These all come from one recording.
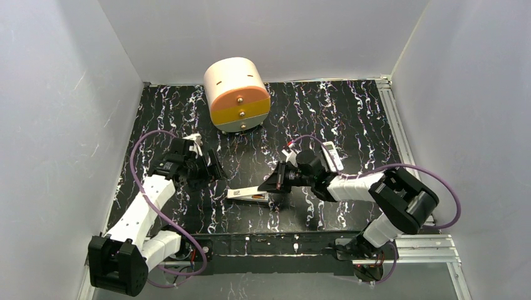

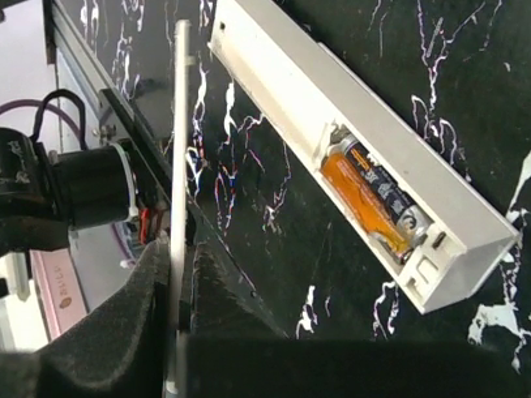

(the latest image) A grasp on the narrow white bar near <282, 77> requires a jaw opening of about 3.3 centimetres.
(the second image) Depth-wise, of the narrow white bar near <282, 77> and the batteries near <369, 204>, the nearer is the batteries.
